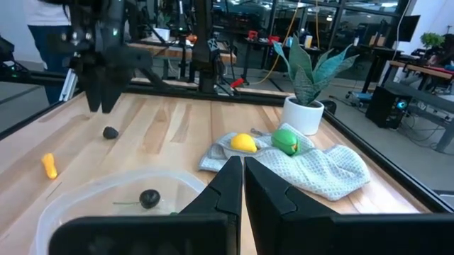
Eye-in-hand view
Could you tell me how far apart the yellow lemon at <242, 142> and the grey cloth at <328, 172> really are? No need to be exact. The Euclidean distance from the yellow lemon at <242, 142> to the grey cloth at <328, 172> measures 16 centimeters.
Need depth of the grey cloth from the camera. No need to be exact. The grey cloth lies at roughly 40 centimeters from the camera.
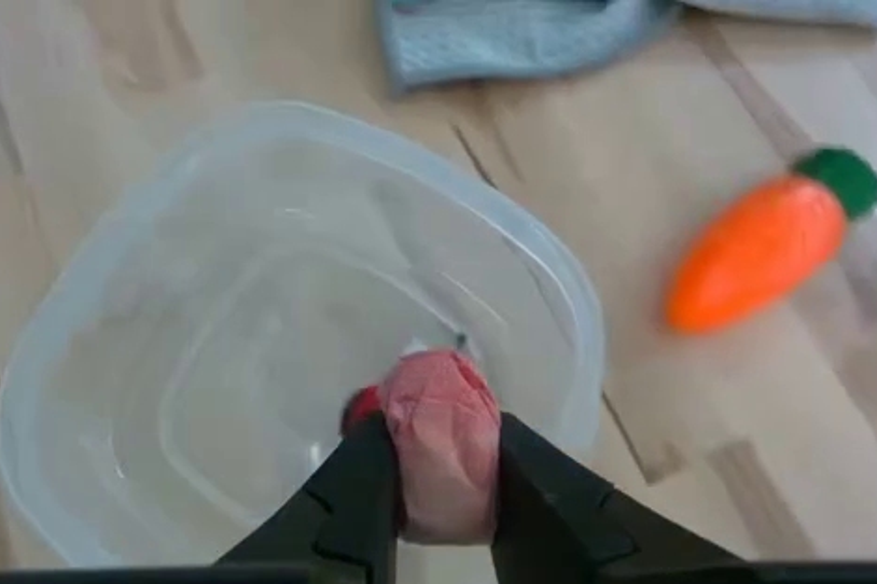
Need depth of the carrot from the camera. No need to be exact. The carrot lies at roughly 21 centimeters from the camera.
